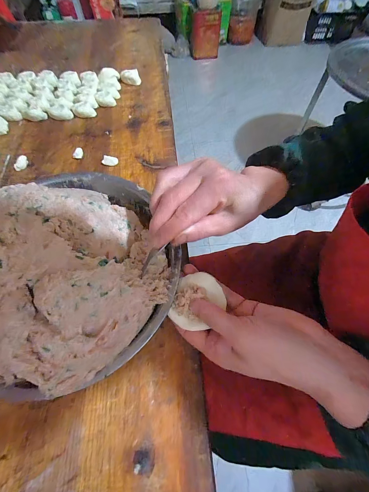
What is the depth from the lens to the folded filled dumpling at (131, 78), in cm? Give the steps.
Opposite edges: (120, 78), (140, 78)
Physical size parallel to the image plane ≈ 5.1 cm
Apparent size = 140 - 120 = 20 px
Focal length ≈ 220 px
Depth = focal length × physical size / apparent size = 220 × 5.1 / 20 = 56.1 cm
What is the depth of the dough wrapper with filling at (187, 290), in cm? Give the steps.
Opposite edges: (198, 271), (198, 331)
Physical size parallel to the image plane ≈ 6.3 cm
Apparent size = 331 - 271 = 60 px
Depth = focal length × physical size / apparent size = 220 × 6.3 / 60 = 23.1 cm
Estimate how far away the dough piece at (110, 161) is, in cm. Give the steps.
Opposite edges: (102, 159), (118, 163)
Physical size parallel to the image plane ≈ 3.3 cm
Apparent size = √((118 - 102)² + (163 - 159)²) = 16 px
Depth = focal length × physical size / apparent size = 220 × 3.3 / 16 = 45.4 cm
